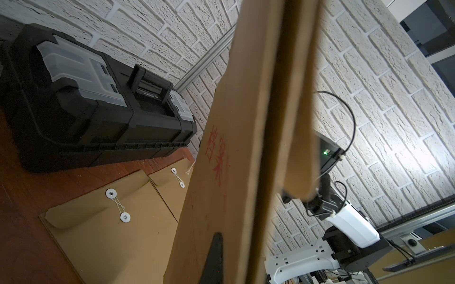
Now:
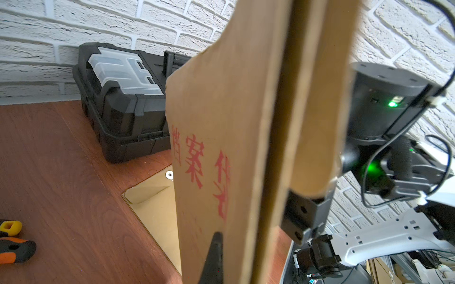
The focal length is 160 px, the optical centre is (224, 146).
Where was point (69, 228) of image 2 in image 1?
out of view
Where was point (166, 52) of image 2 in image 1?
[136, 65]
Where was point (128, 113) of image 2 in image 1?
[82, 119]
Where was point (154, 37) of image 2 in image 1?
[120, 43]
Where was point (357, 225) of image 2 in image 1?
[279, 248]
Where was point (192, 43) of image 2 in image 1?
[158, 61]
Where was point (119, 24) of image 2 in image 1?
[82, 18]
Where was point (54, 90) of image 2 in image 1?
out of view
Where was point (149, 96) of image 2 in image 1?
[111, 105]
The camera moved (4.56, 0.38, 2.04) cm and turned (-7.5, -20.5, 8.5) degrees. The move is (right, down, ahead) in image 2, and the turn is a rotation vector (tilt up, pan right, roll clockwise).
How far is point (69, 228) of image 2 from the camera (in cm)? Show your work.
Same point in image 1: out of view, so can't triangulate
Depth by eye ~ 28.4 cm
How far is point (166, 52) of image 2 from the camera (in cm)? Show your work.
Same point in image 1: (136, 65)
Lens distortion: small, but non-square pixels can throw off triangulation
Depth by eye ~ 36.6 cm
